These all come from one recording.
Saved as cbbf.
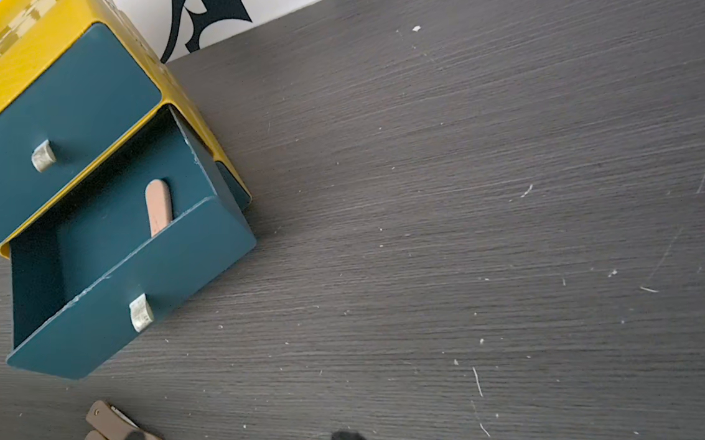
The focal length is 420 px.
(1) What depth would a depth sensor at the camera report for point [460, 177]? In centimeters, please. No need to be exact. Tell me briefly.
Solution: The camera sees point [460, 177] at a depth of 37 cm.
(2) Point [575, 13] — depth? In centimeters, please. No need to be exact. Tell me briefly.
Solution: From the lens, point [575, 13] is about 42 cm away.
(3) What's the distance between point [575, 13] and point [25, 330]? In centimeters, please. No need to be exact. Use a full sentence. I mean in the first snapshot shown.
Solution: The real-world distance between point [575, 13] and point [25, 330] is approximately 51 cm.
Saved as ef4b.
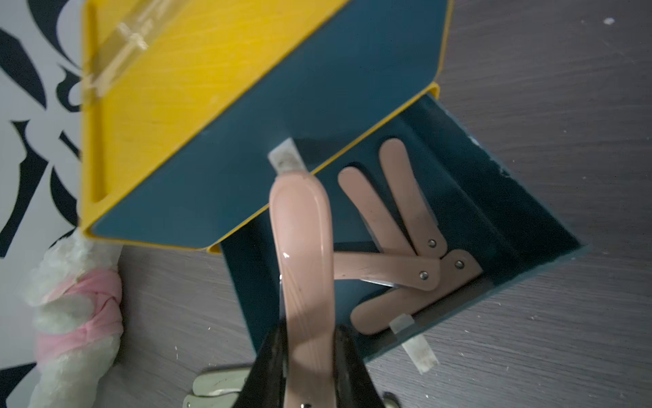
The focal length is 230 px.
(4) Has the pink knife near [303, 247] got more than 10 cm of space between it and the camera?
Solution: Nope.
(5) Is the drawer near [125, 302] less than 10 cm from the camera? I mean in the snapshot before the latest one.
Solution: Nope.
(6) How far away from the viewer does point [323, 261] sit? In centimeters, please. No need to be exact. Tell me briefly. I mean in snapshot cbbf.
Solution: The photo places point [323, 261] at a depth of 37 cm.
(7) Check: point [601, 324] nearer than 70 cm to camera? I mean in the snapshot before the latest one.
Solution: Yep.
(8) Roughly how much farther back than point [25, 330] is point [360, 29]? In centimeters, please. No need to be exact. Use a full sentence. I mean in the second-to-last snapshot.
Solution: Point [360, 29] sits deeper in the scene than point [25, 330], by 25 cm.
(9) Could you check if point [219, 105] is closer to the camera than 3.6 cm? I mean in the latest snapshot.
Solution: Nope.
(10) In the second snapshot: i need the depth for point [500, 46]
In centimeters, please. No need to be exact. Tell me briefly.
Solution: The photo places point [500, 46] at a depth of 27 cm.
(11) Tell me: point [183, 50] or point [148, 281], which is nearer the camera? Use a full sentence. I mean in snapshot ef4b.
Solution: Comparing point [183, 50] and point [148, 281], the smaller distance from the camera belongs to point [183, 50].
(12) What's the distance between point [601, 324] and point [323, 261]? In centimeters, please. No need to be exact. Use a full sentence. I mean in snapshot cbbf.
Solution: The vector from point [601, 324] to point [323, 261] has a length of 19 cm.
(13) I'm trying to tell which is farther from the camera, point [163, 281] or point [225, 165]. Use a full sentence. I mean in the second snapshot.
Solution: Comparing point [225, 165] and point [163, 281], the more distant object is point [163, 281].
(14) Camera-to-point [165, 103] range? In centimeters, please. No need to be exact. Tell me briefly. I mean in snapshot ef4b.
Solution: The camera sees point [165, 103] at a depth of 11 cm.
